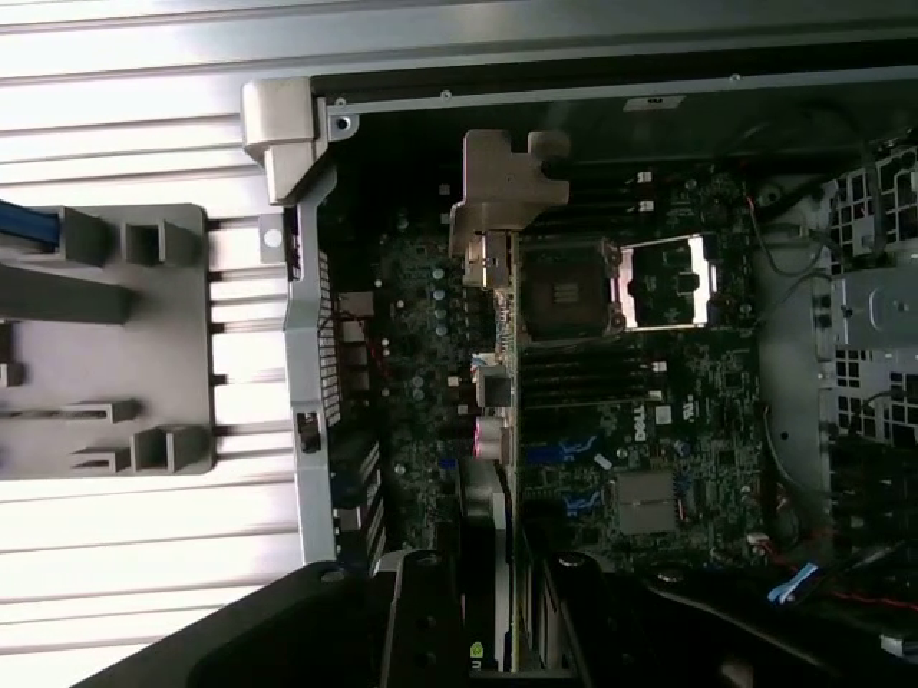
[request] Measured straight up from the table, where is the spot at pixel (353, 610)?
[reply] About 33.7 cm.
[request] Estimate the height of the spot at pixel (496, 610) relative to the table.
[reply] About 30.2 cm.
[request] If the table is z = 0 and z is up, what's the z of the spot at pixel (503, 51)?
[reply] About 0.0 cm.
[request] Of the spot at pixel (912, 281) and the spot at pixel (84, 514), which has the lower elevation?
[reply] The spot at pixel (84, 514).
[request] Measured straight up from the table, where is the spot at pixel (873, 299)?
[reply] About 9.5 cm.
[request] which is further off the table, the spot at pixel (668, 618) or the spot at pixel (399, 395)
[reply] The spot at pixel (668, 618).
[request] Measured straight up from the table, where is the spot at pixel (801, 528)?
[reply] About 1.5 cm.
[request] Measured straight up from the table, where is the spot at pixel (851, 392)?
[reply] About 2.1 cm.
